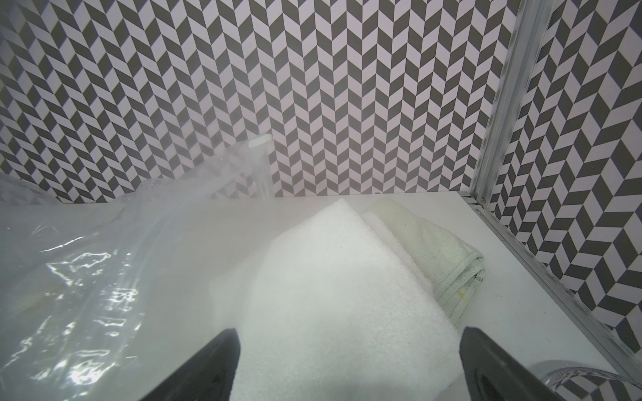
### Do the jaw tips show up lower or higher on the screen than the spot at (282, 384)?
higher

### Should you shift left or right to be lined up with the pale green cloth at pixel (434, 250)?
right

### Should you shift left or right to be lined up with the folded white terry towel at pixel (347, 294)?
right

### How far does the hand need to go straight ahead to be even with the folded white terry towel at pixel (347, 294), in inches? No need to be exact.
3 in

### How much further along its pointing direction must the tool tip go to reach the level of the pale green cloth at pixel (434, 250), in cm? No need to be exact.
18 cm

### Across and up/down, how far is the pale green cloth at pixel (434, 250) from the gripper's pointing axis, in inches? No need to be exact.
6 in to the right / 4 in down

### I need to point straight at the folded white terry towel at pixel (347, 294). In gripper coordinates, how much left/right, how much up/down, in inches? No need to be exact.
1 in to the right / 2 in down

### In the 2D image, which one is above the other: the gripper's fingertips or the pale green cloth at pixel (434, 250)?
the pale green cloth at pixel (434, 250)

